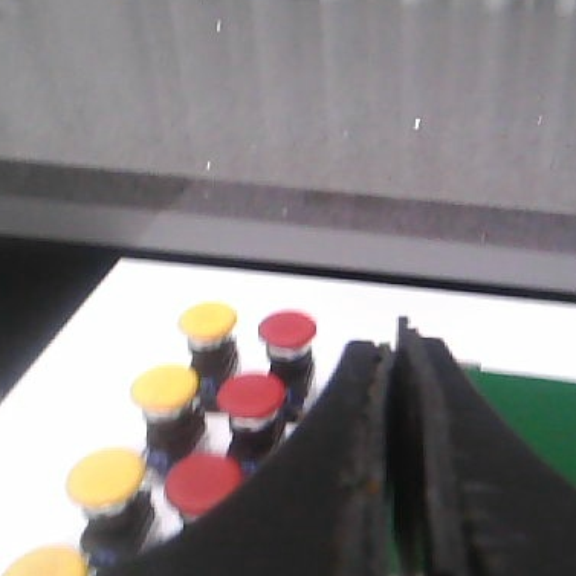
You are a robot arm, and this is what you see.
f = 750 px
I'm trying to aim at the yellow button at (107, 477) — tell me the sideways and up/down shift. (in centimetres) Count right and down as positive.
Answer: [-14.1, +18.6]
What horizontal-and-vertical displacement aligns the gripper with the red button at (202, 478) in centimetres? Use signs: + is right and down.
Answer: [-9.3, +18.7]
